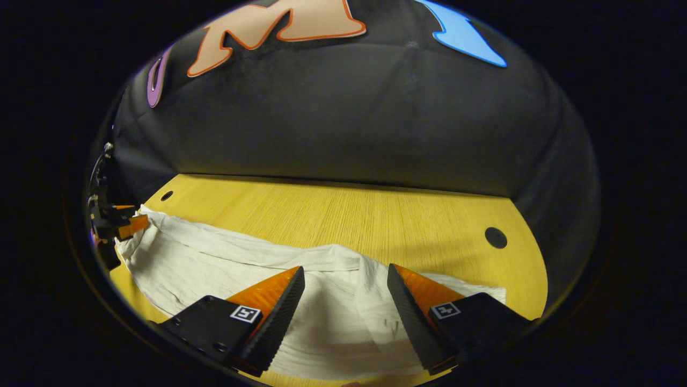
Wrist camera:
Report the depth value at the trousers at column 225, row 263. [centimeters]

17.0 centimeters

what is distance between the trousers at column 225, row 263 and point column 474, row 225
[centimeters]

38.5 centimeters

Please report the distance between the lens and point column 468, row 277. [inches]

6.4 inches

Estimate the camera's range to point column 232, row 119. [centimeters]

20.6 centimeters

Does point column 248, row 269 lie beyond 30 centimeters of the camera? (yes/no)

No

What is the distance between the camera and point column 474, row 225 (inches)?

9.0 inches

